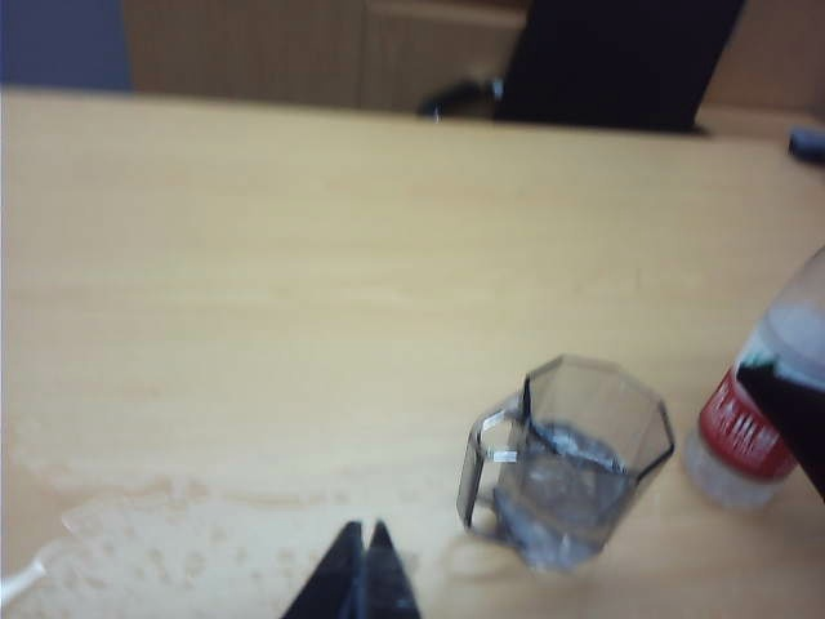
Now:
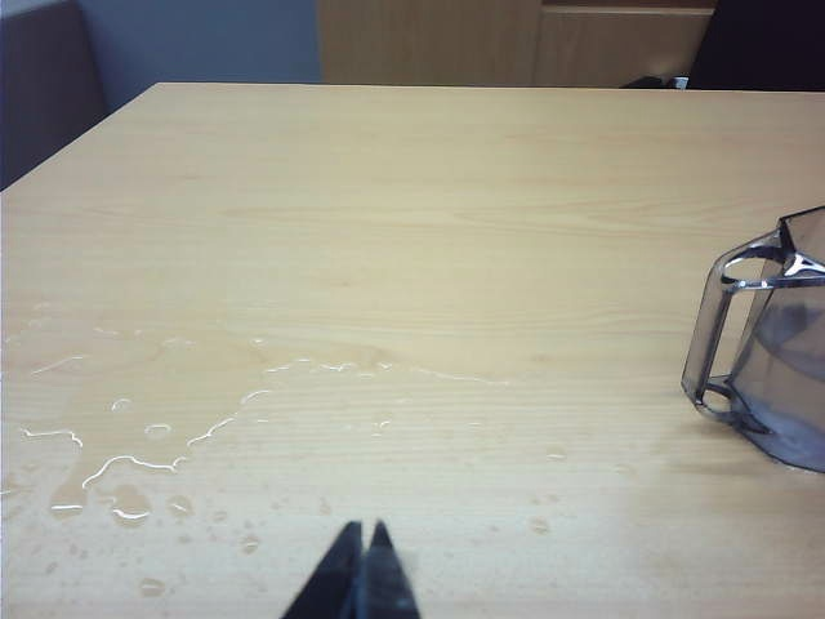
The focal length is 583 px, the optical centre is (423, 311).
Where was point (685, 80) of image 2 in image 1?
[501, 85]
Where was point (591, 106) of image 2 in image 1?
[407, 146]
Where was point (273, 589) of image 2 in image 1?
out of view
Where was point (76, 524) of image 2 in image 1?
out of view
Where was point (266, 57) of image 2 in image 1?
[60, 21]
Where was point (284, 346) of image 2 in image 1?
[88, 486]
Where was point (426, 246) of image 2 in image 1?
[240, 338]
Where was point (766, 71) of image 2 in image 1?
[567, 89]
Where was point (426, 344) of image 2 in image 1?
[238, 468]
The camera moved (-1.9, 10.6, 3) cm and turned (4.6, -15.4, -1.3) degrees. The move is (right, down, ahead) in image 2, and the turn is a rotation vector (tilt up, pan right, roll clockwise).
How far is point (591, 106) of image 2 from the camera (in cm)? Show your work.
Same point in image 1: (407, 146)
Lens distortion: small
Without the rotation = (407, 146) rotated by (-4.6, 15.4, 1.3) degrees = (569, 193)
Disparity in y = 193 - 106 = 87 px
Pixels from centre = 193 - 311 = -118 px
Depth = (focal length * move down - pixels from centre * move ahead) / disparity = (583 * 10.6 - (-118) * 3) / 87 = (6179.8 - (-354)) / 87 = 6533.8 / 87 = 75.1 cm
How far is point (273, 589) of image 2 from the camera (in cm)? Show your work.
Same point in image 1: out of view, so can't triangulate
Depth ~ 22.2 cm
